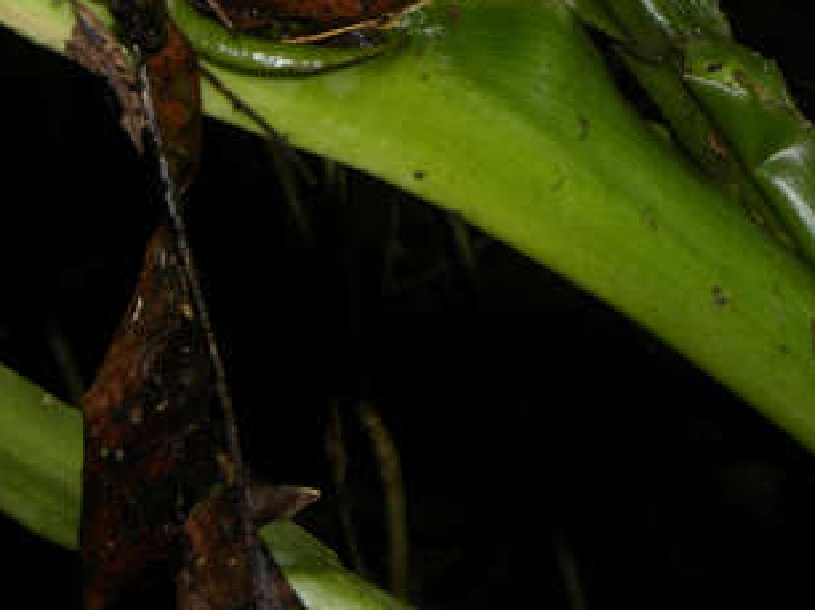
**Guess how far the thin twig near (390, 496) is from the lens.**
approximately 93.9 cm

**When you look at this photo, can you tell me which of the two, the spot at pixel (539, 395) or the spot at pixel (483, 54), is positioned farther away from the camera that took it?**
the spot at pixel (539, 395)

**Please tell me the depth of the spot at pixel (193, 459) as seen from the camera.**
approximately 53.1 cm

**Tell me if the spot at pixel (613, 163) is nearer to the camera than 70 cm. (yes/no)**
yes

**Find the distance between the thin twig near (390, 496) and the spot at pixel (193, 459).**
approximately 41.6 cm

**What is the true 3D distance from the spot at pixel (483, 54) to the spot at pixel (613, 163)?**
approximately 4.3 cm

